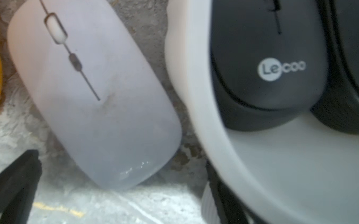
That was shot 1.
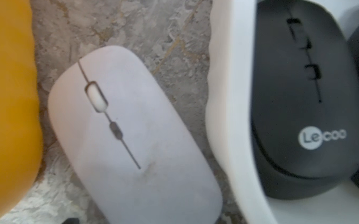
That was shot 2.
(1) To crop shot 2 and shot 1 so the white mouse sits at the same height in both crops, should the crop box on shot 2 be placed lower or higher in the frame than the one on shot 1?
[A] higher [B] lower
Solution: [B] lower
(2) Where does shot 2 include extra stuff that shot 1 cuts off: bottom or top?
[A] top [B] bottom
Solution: [A] top
